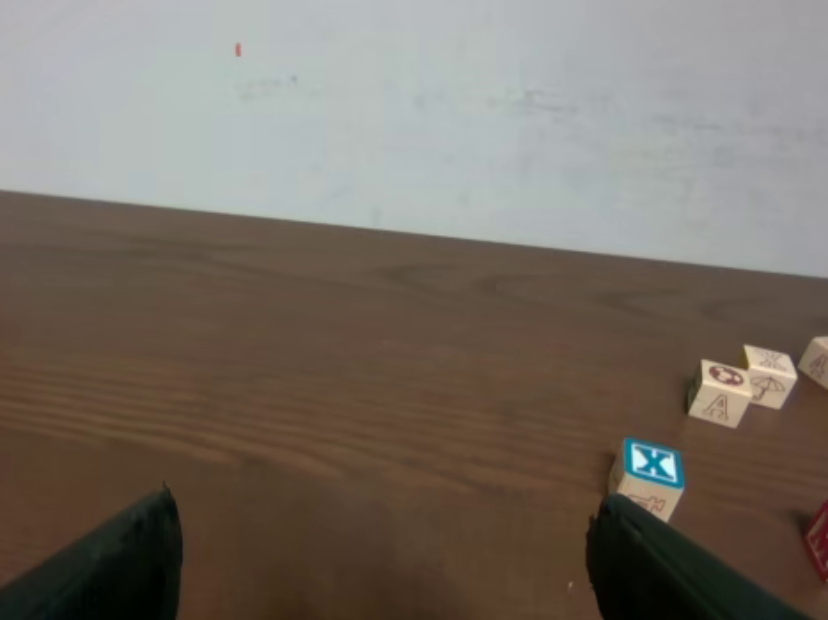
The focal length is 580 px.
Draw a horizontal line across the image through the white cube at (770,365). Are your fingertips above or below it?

below

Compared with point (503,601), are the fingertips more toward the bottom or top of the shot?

top

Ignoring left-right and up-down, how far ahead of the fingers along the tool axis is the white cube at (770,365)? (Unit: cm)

26.7

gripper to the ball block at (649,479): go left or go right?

right

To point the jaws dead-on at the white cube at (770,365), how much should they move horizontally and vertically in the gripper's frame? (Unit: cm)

26.2 to the right; 12.7 down

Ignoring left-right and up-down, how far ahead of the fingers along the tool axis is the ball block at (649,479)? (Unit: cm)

15.7

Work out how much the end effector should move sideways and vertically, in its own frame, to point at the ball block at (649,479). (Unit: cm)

13.4 to the right; 12.9 down

